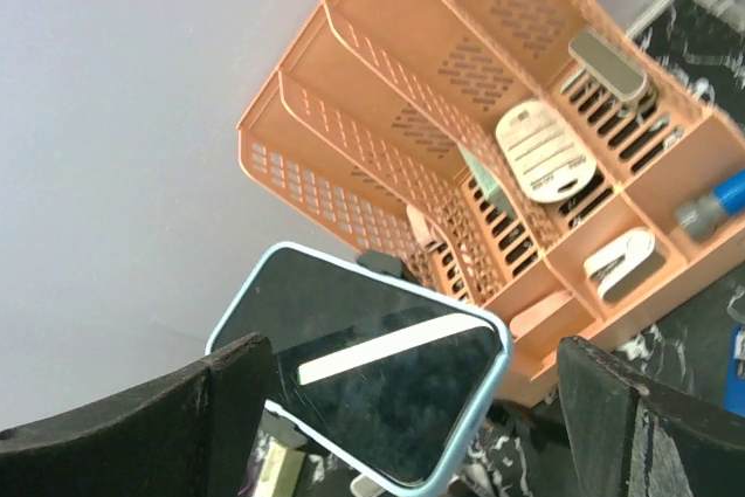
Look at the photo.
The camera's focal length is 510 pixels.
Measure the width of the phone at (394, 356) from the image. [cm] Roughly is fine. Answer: 7
